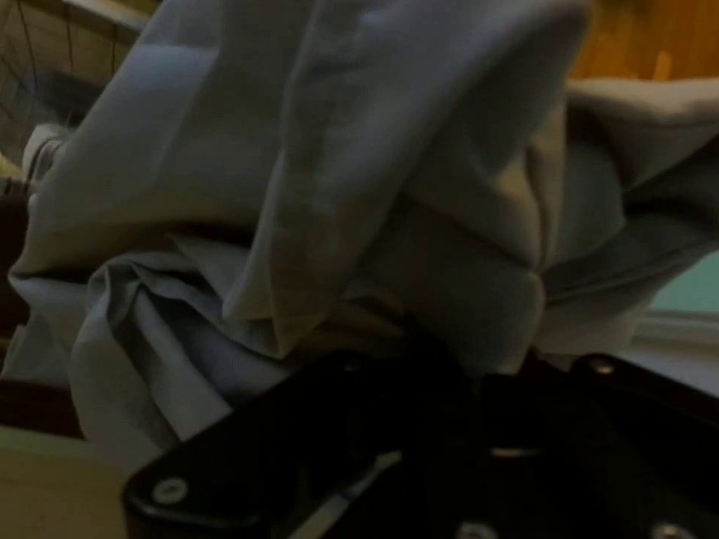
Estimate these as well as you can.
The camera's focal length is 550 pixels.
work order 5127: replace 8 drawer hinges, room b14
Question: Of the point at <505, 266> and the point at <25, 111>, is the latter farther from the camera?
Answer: Yes.

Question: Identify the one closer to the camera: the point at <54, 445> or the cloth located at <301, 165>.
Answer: The cloth located at <301, 165>.

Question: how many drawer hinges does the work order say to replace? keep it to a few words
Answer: 8 drawer hinges

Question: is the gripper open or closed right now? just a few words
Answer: looks closed, on some fabric

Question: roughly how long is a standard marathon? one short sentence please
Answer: a marathon is about 42.2 kilometres long.

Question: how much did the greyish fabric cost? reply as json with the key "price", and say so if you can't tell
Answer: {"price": "can't tell from the photo"}

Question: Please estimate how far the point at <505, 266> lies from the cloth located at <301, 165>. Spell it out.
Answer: Forty-four millimetres.

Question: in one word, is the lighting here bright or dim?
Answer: dim

